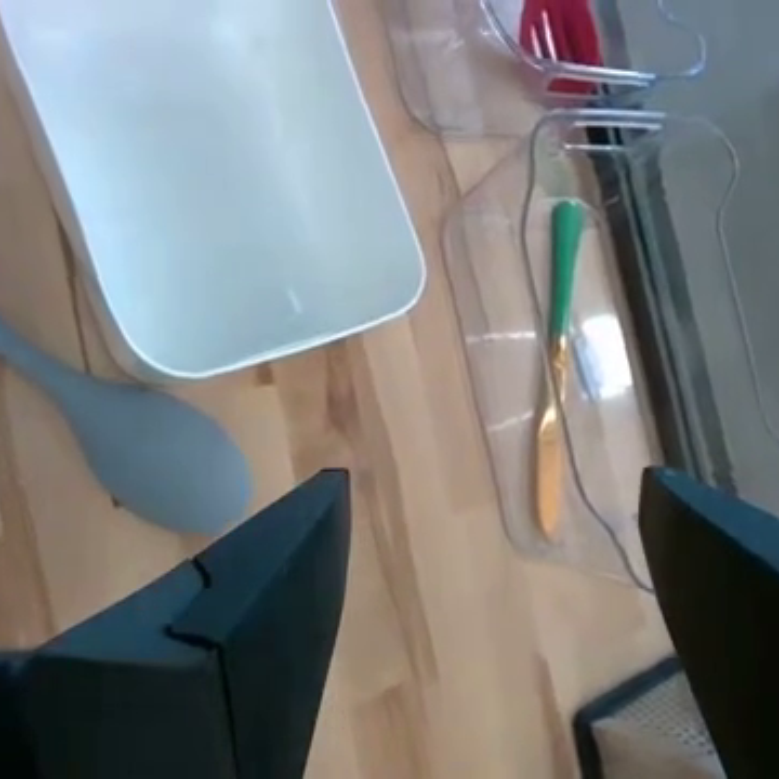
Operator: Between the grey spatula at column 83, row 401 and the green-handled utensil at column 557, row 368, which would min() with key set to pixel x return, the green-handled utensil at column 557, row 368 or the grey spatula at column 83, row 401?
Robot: the grey spatula
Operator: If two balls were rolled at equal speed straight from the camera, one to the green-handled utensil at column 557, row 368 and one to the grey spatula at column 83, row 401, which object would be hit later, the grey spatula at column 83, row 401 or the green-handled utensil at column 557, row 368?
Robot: the green-handled utensil
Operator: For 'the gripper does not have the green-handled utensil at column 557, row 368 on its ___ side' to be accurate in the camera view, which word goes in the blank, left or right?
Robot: left
